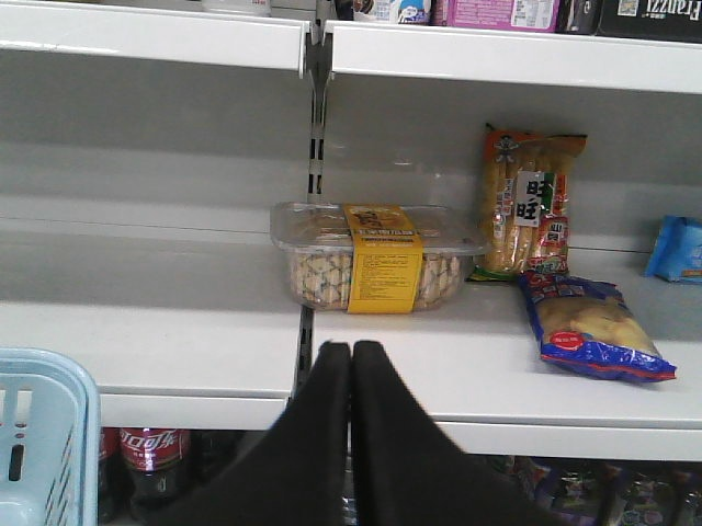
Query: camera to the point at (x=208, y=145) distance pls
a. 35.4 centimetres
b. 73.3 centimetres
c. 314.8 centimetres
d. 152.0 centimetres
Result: b
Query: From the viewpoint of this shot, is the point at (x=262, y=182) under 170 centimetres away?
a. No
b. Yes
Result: b
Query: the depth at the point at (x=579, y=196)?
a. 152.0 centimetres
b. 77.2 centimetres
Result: b
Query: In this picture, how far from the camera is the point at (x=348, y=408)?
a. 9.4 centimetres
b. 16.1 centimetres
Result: a
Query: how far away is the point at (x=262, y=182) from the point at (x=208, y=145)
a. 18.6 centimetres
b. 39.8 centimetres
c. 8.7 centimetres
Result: c
